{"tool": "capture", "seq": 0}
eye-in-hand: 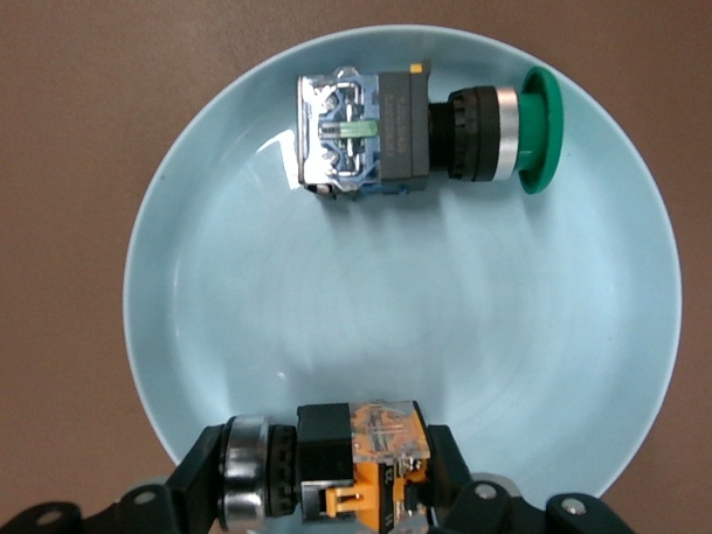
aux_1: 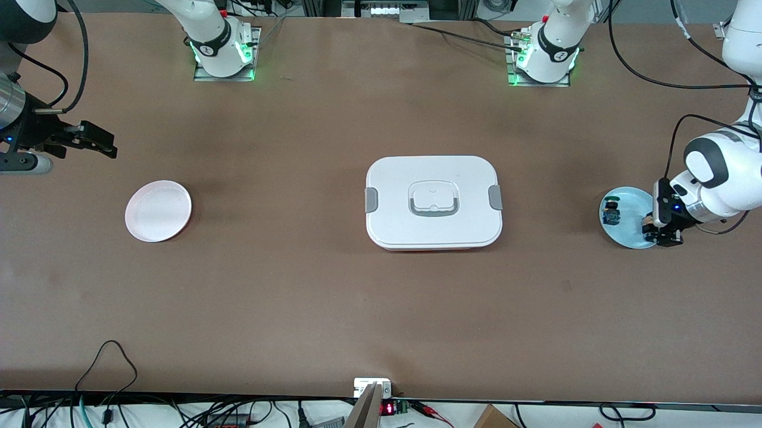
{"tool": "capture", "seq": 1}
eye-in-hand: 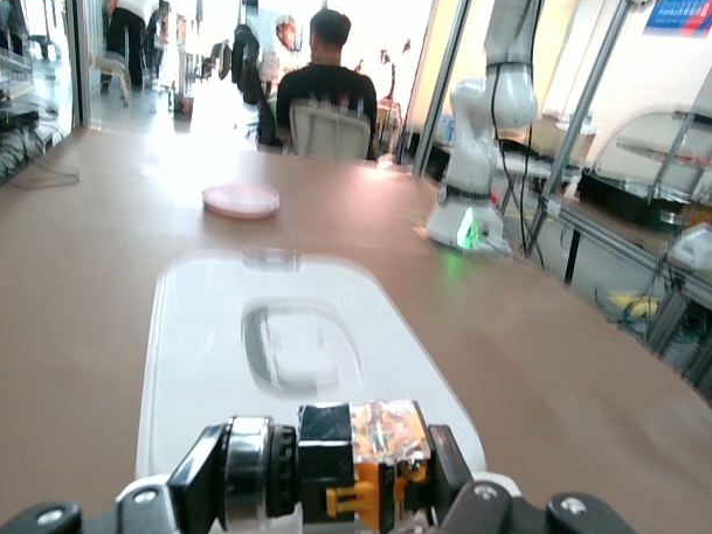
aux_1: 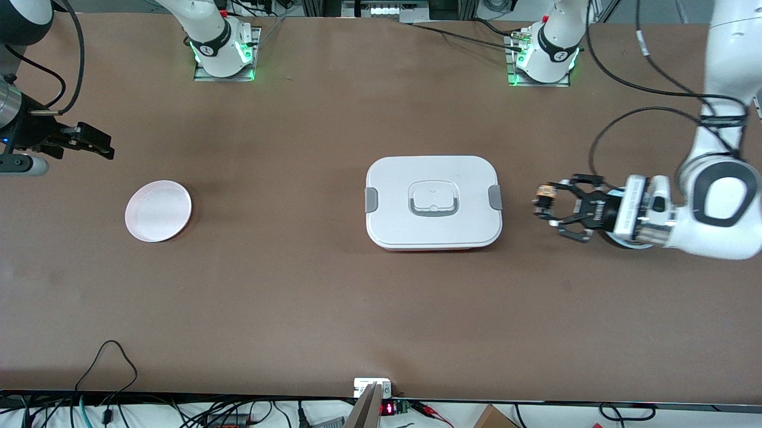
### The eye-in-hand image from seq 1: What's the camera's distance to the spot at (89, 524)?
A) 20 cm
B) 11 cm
B

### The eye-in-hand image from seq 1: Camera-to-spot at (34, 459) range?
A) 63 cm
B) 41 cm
B

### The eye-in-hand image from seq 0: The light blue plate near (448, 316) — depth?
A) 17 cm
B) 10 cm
A

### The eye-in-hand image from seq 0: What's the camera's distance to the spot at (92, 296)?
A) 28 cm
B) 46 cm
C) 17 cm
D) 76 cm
C

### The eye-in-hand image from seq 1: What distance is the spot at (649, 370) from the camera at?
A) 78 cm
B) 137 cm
A

